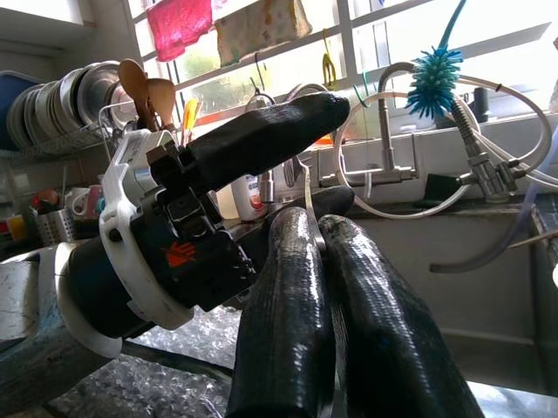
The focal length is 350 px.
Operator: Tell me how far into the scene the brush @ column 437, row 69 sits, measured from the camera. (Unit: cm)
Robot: around 43.0 cm
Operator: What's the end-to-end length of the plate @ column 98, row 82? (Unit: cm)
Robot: around 15.7 cm
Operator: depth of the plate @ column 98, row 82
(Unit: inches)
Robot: around 32.8 in
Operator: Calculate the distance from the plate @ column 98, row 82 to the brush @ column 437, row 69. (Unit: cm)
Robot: around 76.2 cm
